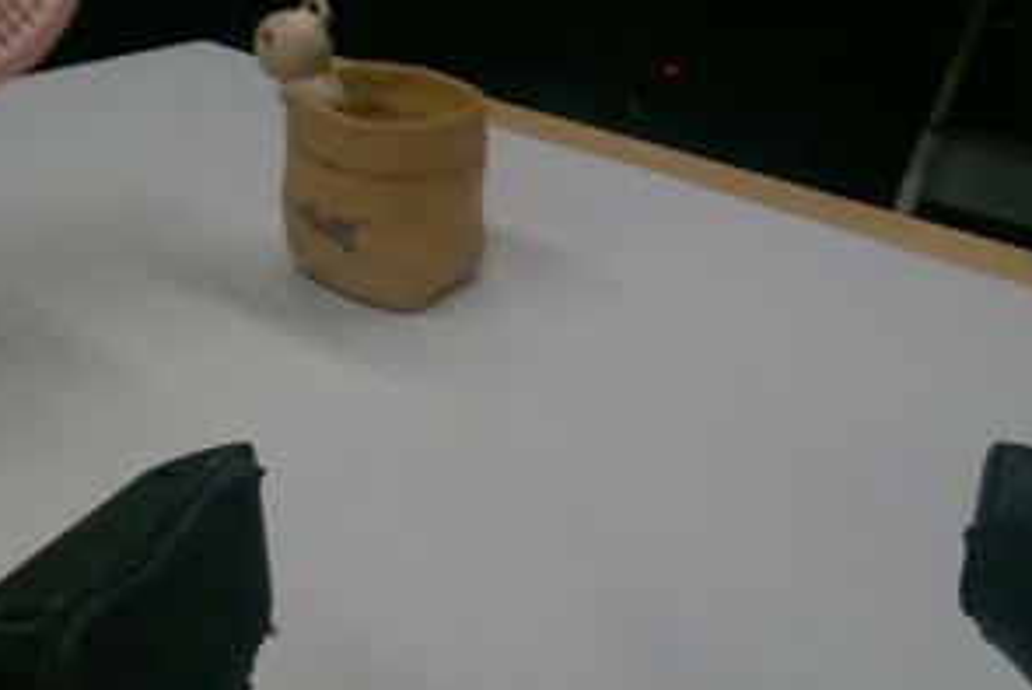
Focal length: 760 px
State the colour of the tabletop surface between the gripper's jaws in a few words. Light grey or white
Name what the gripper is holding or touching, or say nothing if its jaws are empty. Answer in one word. Nothing
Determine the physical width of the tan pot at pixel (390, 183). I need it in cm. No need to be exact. 8 cm.
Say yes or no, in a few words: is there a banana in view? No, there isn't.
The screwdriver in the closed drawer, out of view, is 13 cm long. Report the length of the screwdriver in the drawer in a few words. 13 cm
